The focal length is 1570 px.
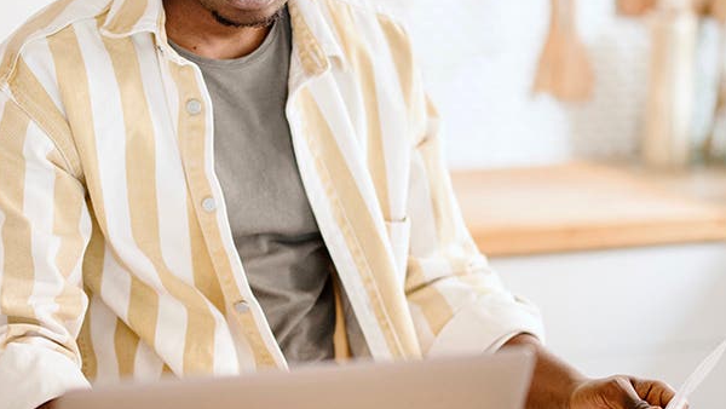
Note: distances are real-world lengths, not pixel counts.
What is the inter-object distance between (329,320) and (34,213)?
1.37 feet

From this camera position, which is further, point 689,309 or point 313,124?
point 689,309

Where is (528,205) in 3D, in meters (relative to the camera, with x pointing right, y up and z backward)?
(0.29, 0.00, -2.79)

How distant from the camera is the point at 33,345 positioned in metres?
1.52

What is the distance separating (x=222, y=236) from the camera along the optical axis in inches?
67.8

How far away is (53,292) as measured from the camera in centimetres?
160

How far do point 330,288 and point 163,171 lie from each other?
0.28 meters

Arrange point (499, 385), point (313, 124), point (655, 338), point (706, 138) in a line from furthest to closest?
point (706, 138) → point (655, 338) → point (313, 124) → point (499, 385)

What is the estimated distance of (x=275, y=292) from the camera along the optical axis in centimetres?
180

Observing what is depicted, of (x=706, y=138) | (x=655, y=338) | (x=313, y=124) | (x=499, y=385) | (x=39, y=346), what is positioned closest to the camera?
(x=499, y=385)

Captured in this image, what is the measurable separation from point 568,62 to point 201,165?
1.61 m

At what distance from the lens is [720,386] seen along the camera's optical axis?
109 inches

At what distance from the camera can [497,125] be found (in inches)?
126

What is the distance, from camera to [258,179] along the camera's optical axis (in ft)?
5.86

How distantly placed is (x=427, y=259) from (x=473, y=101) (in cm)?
131

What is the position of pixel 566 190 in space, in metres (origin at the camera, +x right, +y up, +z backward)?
(0.37, 0.03, -2.93)

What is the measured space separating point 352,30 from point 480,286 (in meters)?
0.34

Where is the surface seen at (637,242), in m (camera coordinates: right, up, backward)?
(0.46, -0.06, -2.67)

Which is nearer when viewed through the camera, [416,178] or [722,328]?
[416,178]

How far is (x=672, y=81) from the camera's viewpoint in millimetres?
3166

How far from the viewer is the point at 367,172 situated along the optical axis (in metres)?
1.82

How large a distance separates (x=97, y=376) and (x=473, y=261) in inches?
18.7

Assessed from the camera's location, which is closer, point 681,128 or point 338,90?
point 338,90
